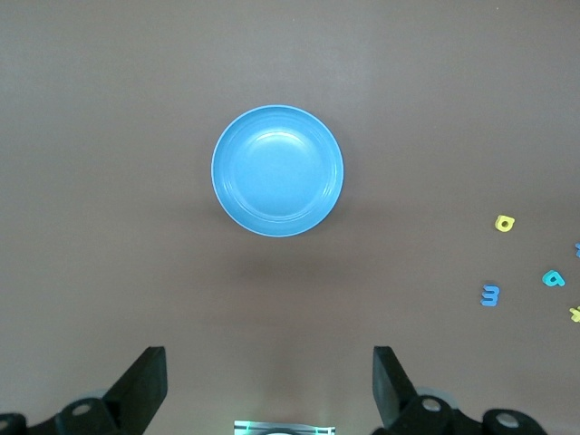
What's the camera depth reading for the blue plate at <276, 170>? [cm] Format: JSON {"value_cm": 54.4}
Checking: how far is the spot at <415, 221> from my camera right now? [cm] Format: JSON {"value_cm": 56.8}
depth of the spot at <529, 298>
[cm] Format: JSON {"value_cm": 59.9}
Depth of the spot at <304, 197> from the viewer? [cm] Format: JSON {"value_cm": 55.2}
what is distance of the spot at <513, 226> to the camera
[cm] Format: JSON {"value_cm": 56.8}
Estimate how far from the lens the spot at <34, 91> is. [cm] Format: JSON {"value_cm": 52.6}
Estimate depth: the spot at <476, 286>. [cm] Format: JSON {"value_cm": 59.5}
